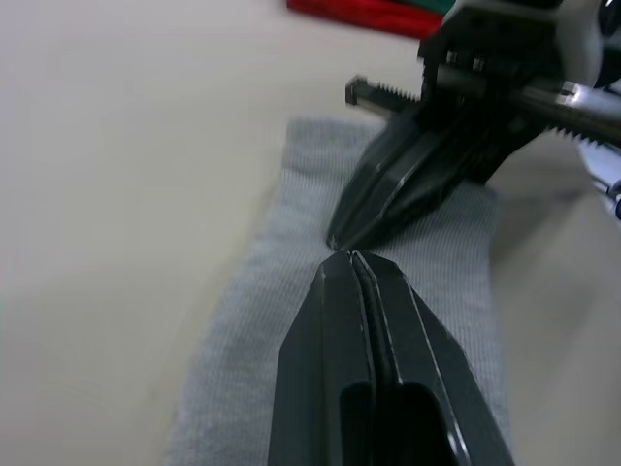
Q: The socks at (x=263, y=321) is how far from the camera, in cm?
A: Approximately 10.8 cm.
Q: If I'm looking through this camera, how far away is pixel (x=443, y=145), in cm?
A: Approximately 13.1 cm.
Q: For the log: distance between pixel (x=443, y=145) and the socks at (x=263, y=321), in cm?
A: Approximately 8.4 cm.
